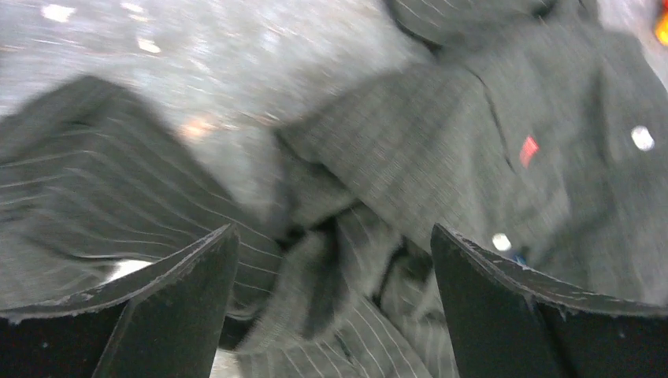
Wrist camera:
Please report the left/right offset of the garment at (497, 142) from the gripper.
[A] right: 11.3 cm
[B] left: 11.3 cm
A
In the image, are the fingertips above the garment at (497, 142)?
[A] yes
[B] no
B
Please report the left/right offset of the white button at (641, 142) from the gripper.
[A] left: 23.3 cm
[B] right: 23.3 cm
B
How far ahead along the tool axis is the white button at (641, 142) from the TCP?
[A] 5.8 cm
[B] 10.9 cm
B
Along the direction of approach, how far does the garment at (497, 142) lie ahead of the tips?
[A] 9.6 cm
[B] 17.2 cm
A
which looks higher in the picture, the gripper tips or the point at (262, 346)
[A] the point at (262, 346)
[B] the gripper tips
B
